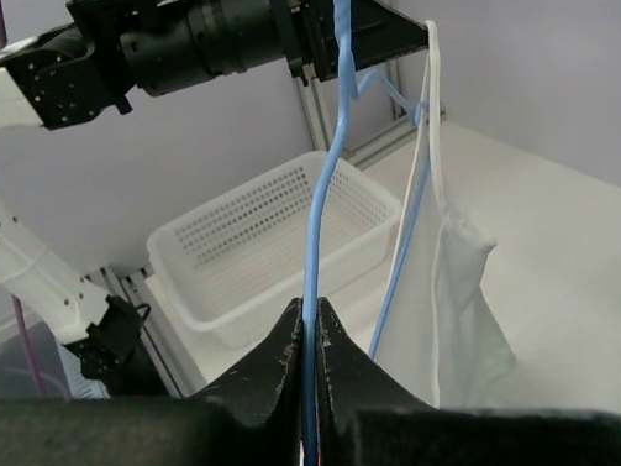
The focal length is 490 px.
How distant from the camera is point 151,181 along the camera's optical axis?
2.942 ft

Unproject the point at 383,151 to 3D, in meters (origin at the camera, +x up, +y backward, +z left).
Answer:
(0.168, -0.997, -0.150)

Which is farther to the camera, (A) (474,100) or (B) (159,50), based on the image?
(A) (474,100)

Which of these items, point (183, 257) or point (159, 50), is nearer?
point (159, 50)

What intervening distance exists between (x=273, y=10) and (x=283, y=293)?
1.372 feet

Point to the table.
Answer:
(414,179)

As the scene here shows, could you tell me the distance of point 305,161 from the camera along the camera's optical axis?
86.3cm

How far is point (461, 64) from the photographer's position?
93.0 cm

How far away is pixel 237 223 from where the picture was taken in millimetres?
845

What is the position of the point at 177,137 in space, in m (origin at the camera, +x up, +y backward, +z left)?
(0.173, -0.886, 0.242)

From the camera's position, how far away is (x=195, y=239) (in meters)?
0.82

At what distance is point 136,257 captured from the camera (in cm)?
95.3

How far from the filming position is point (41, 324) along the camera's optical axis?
838mm

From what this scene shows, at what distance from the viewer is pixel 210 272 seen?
83.9 cm

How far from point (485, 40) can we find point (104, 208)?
0.74 m

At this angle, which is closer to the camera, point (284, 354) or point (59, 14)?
point (284, 354)

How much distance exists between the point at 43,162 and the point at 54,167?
18 millimetres

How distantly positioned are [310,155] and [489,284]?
14.88 inches

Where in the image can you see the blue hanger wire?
(321, 186)
